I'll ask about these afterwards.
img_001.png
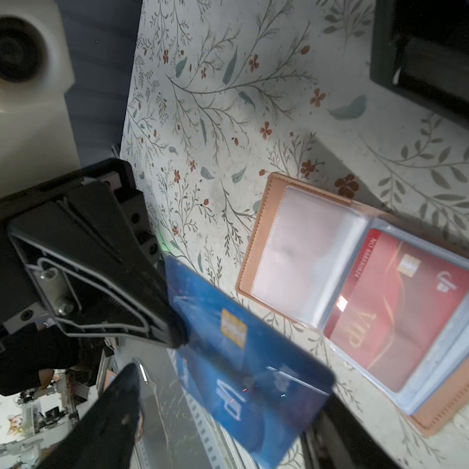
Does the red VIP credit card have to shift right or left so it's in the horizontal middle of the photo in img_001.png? left
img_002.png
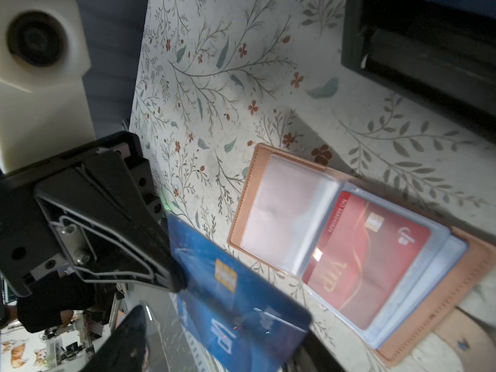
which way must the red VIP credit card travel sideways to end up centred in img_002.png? left
